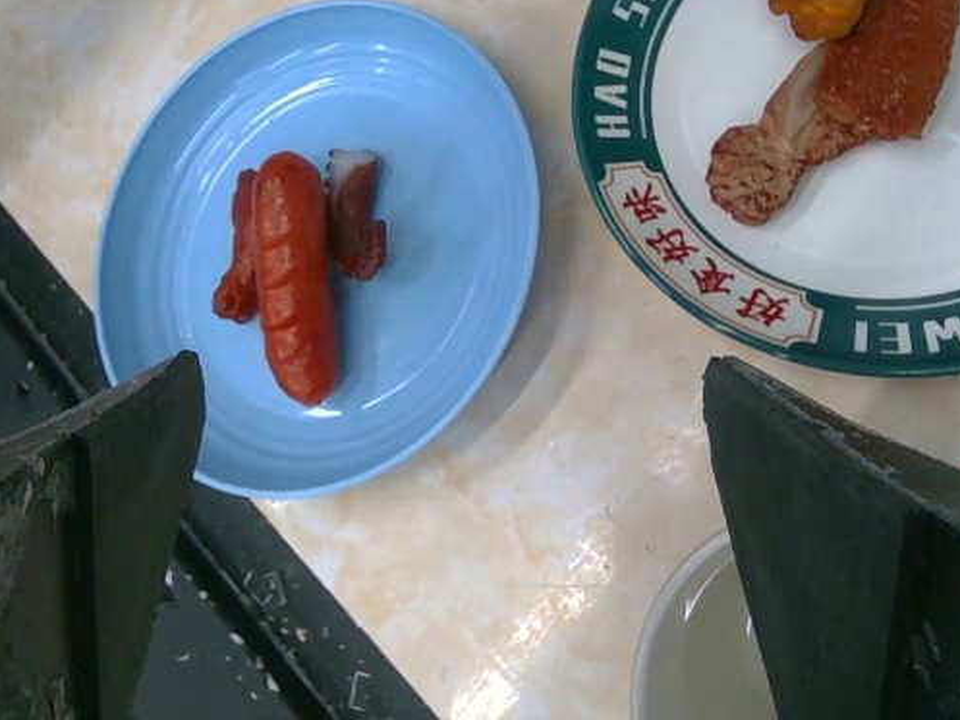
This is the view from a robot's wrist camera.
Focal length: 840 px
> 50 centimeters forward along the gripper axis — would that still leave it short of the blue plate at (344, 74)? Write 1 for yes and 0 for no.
0
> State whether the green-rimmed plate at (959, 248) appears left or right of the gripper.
For alignment with the green-rimmed plate at (959, 248), the direction of travel is right.
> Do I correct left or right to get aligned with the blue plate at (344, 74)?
In the photo, the blue plate at (344, 74) is found to the left of the gripper.
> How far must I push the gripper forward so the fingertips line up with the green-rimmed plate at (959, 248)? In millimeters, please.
The fingertips would come level with the green-rimmed plate at (959, 248) after a forward move of 86 millimeters.
